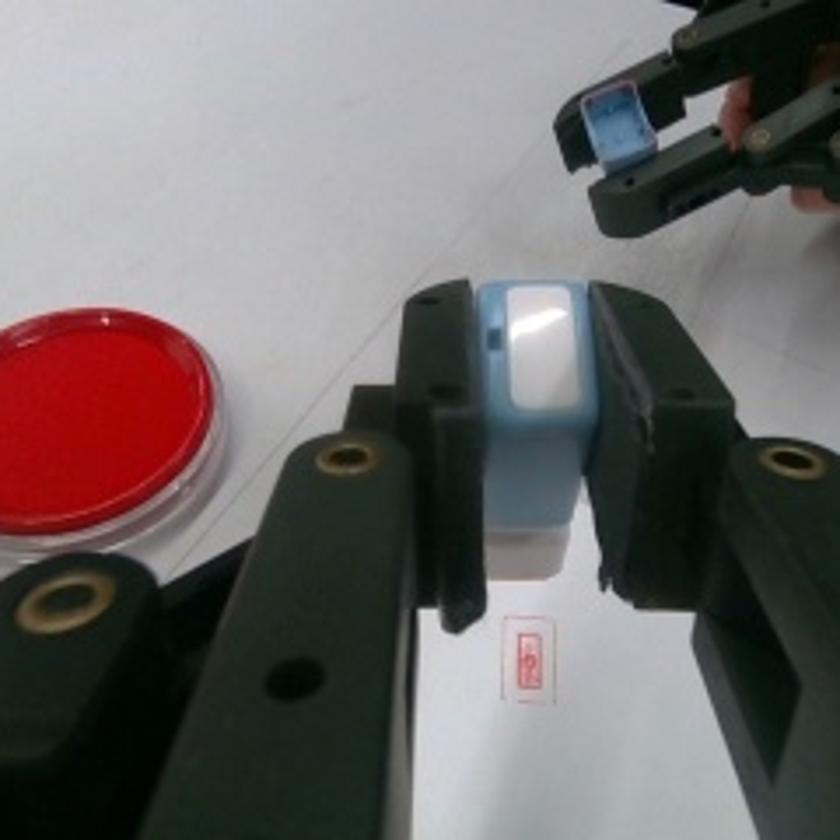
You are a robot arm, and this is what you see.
With the camera unmoved, the horizontal direction the cap at x=614, y=124 must move in to be centred is left.
With the cap at x=614, y=124 as reference, camera depth of the light-blue stamp: closer.
The way the cap at x=614, y=124 must go, vertically in the frame, to land at the light-blue stamp is down.
